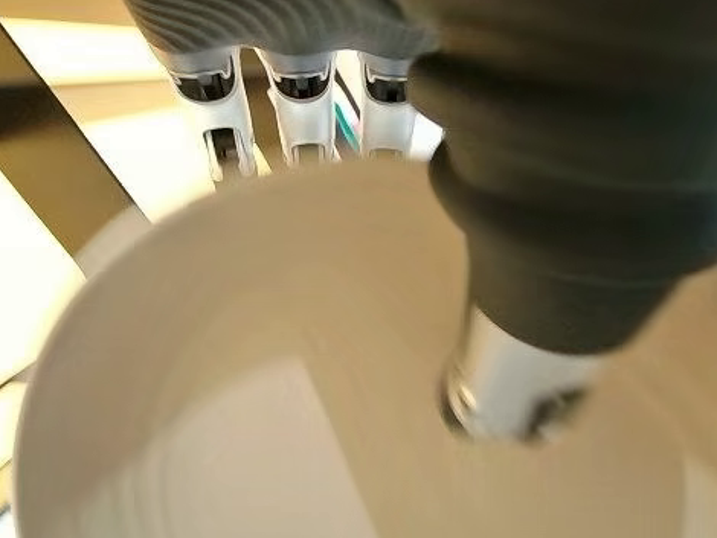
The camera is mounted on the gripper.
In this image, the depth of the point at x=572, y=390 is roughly 4in.
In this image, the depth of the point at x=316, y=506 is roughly 5in.
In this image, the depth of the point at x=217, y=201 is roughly 5in.
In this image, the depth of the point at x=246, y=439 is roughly 5in.
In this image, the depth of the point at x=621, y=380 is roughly 5in.
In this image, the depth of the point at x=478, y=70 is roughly 2in.
